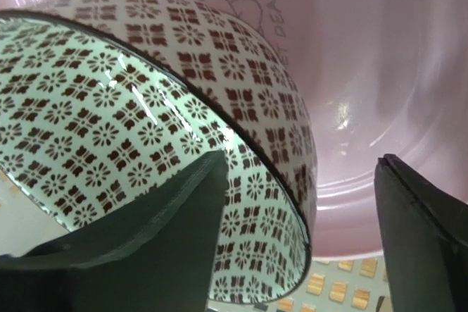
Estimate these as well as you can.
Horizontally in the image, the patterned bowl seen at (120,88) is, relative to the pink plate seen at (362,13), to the left.
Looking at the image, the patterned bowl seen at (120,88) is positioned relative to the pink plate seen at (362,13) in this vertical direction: down.
